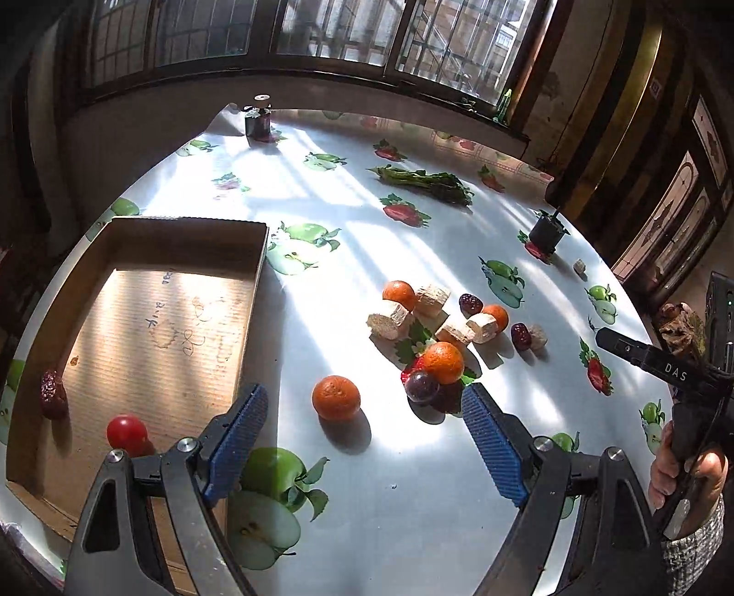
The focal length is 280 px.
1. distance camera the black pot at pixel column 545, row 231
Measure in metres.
It's roughly 0.429m from the lens.
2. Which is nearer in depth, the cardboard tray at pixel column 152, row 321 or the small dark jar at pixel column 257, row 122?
Should be the cardboard tray.
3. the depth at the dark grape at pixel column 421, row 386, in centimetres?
About 20.5cm from the camera.
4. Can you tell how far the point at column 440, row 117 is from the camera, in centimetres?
It's about 103.9cm away.
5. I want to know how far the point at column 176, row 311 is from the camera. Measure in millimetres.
The depth is 207mm.
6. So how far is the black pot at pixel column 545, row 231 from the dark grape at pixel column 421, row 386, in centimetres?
Somewhere around 41.6cm.
